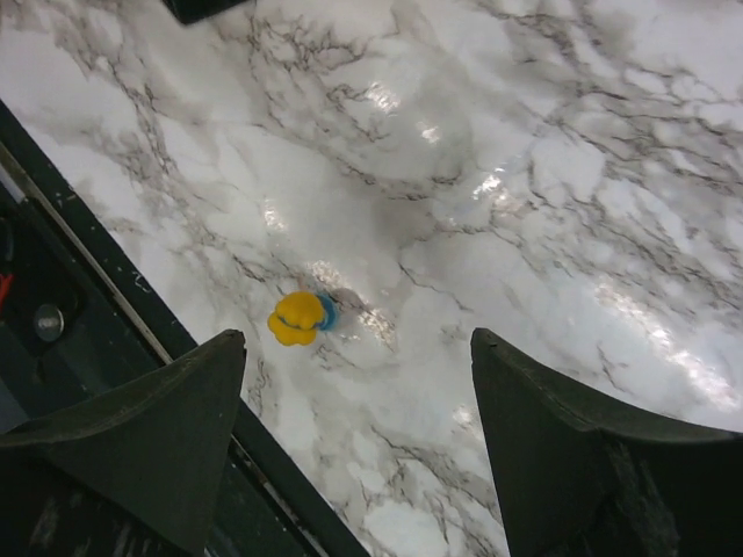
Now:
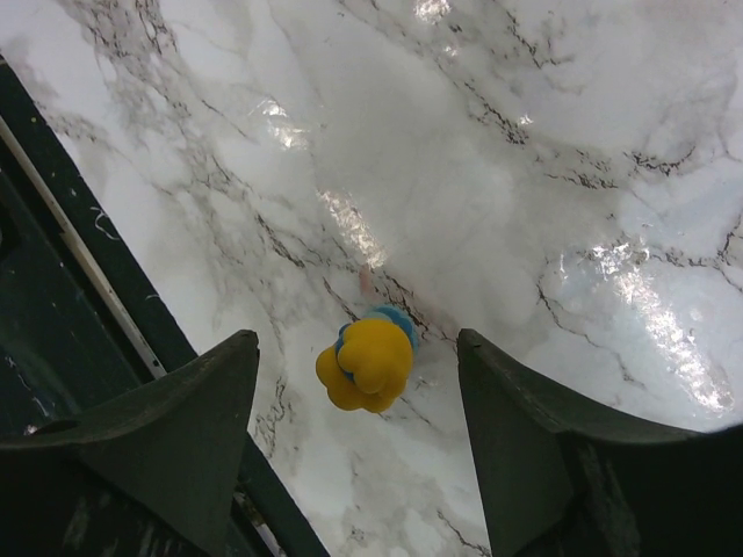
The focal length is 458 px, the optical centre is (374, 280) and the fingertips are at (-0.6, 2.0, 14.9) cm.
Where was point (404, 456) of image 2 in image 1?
[343, 393]
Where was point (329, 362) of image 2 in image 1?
[273, 318]
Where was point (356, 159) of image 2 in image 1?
[286, 211]
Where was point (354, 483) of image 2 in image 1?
[316, 420]
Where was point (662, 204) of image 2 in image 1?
[453, 201]
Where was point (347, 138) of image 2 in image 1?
[279, 200]
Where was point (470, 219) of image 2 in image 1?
[353, 232]
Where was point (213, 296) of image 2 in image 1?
[212, 313]
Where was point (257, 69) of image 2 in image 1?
[223, 171]
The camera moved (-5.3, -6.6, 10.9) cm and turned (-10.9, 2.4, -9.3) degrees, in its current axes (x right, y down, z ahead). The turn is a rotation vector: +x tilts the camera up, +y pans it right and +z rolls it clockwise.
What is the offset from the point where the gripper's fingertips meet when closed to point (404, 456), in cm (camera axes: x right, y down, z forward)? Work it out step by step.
In image 1: (343, 393)
Lens distortion: small
Without the rotation = (343, 393) rotated by (10.9, -2.4, 9.3) degrees = (314, 297)
Shift in y = 297 - 456 = -159 px
Pixels from centre = 297 - 280 = 17 px
Depth = (focal length * move down - pixels from centre * move ahead) / shift = (458 * (-6.6) - 17 * 10.9) / (-159) = (-3022.8 - 185.3) / (-159) = -3208.1 / (-159) = 20.2 cm
Right of the camera = (x - centre x) * depth / focal length = (404 - 374) * 20.2 / 458 = 1.3 cm
Down from the camera = (y - centre y) * depth / focal length = (456 - 280) * 20.2 / 458 = 7.8 cm
Offset = (right, down, depth) - fingertips = (1.3, 7.8, 20.2) - (-0.6, 2.0, 14.9) = (1.9, 5.8, 5.3) cm
Would closing now pinch that exact spot? no
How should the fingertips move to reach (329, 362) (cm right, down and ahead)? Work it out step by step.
In image 1: (273, 318)
Lens distortion: small
Without the rotation = (273, 318) rotated by (10.9, -2.4, 9.3) degrees = (254, 212)
Shift in y = 212 - 362 = -150 px
Pixels from centre = 212 - 280 = -68 px
Depth = (focal length * move down - pixels from centre * move ahead) / shift = (458 * (-6.6) - (-68) * 10.9) / (-150) = (-3022.8 - (-741.2)) / (-150) = -2281.6 / (-150) = 15.2 cm
Right of the camera = (x - centre x) * depth / focal length = (329 - 374) * 15.2 / 458 = -1.5 cm
Down from the camera = (y - centre y) * depth / focal length = (362 - 280) * 15.2 / 458 = 2.7 cm
Offset = (right, down, depth) - fingertips = (-1.5, 2.7, 15.2) - (-0.6, 2.0, 14.9) = (-0.9, 0.7, 0.3) cm
Would closing now pinch that exact spot? yes
